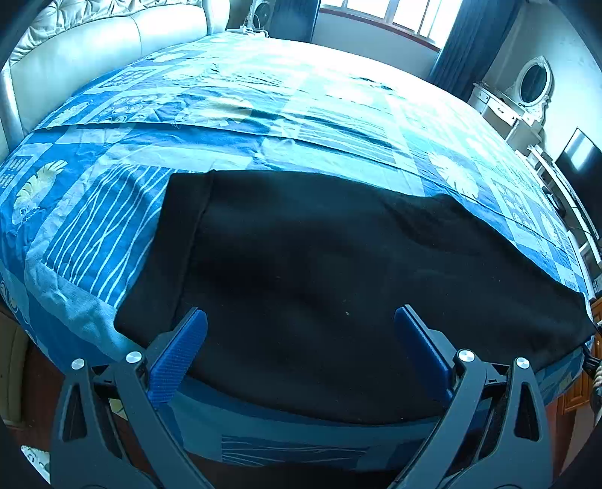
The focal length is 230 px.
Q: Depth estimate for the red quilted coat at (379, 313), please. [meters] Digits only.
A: not in this picture
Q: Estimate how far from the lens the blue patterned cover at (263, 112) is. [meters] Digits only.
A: 0.321
